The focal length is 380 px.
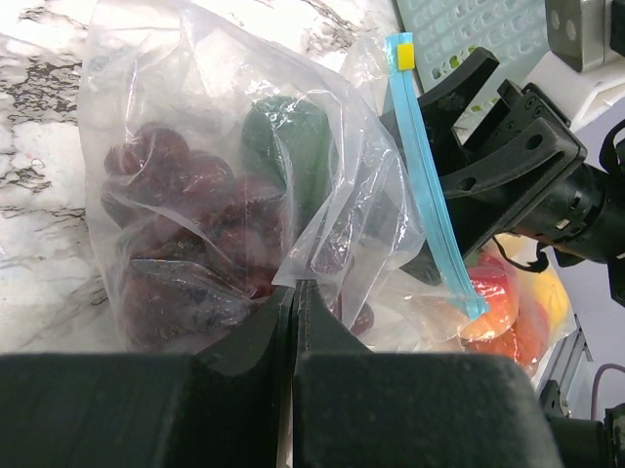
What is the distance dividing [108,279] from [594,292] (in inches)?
29.75

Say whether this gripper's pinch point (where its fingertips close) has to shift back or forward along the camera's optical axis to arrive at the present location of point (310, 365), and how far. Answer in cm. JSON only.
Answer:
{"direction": "back", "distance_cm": 11.6}

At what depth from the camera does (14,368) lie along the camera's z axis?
3.2 centimetres

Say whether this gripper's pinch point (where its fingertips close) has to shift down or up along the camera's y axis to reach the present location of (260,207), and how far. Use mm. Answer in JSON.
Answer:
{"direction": "up", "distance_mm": 32}

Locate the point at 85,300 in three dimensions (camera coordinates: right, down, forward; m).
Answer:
(-0.101, 0.027, 0.167)

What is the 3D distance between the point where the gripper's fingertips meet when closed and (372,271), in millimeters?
36

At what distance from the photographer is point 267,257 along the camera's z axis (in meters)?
0.154

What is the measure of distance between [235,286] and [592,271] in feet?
2.314

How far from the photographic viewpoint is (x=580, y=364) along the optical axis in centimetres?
65.9

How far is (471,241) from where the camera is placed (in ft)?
0.650

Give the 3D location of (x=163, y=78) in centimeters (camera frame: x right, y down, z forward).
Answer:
(-7.6, -8.0, 19.0)

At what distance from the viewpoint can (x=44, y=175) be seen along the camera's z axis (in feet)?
0.547

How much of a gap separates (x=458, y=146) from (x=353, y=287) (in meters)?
0.136

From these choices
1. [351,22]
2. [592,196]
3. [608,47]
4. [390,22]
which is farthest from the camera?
[390,22]

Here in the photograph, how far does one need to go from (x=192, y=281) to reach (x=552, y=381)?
0.571 metres

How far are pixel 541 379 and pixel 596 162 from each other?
356mm

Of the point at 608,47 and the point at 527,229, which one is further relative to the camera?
the point at 527,229

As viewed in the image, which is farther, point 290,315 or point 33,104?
point 33,104

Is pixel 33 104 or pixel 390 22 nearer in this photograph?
pixel 33 104

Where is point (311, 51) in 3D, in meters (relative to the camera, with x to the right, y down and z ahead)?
(-0.004, -0.161, 0.325)

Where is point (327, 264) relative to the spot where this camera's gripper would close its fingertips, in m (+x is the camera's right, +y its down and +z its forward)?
(0.012, -0.008, 0.002)

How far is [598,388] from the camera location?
0.691 meters

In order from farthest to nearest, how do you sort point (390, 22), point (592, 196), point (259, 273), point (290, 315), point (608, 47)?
point (390, 22) → point (592, 196) → point (608, 47) → point (259, 273) → point (290, 315)

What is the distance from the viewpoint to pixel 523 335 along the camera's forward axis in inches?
13.36

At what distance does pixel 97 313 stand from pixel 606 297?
2.511 feet

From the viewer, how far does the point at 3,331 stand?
145 mm

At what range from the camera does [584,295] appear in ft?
2.189
